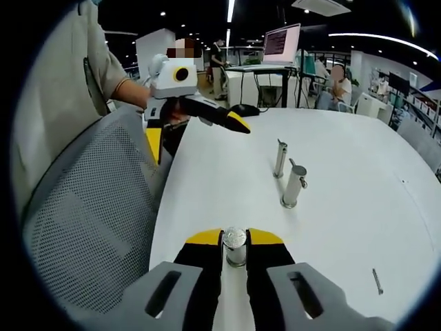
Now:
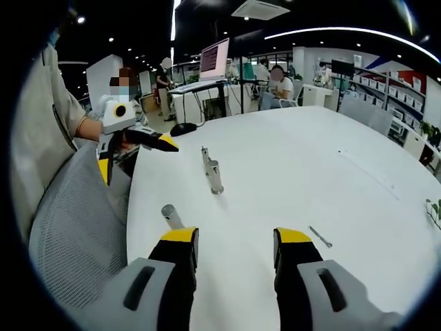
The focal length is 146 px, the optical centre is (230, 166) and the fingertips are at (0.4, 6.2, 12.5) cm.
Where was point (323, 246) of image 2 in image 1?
[375, 291]
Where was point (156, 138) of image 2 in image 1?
[223, 113]
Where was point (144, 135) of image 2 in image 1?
[206, 108]
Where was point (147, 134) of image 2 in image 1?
[211, 107]
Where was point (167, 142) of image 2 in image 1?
[237, 120]
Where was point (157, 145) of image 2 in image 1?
[222, 122]
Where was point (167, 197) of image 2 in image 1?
[214, 192]
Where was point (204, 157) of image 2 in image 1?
[281, 155]
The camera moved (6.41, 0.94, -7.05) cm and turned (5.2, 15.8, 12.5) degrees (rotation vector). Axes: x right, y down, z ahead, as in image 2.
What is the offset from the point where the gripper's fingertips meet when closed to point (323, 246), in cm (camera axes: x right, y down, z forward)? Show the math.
Match in image 1: (375, 291)
Lens distortion: too large to triangulate
Depth by eye ≈ 16.0 cm
Right of the camera ≈ 13.8 cm
Down from the camera ≈ 12.0 cm
From the fingertips = (right, down, depth) - fingertips = (13.8, 12.0, 16.0) - (0.4, 6.2, 12.5) = (13.4, 5.8, 3.5) cm
Would the fingertips close on that exact spot? no
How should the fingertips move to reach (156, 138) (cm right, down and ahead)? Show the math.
Match in image 1: (223, 113)
Lens distortion: too large to triangulate
Depth by eye ≈ 25.1 cm
Right of the camera ≈ -14.3 cm
Down from the camera ≈ -5.4 cm
From the fingertips = (right, down, depth) - fingertips = (-14.3, -5.4, 25.1) - (0.4, 6.2, 12.5) = (-14.7, -11.6, 12.6) cm
Would the fingertips close on that exact spot? no
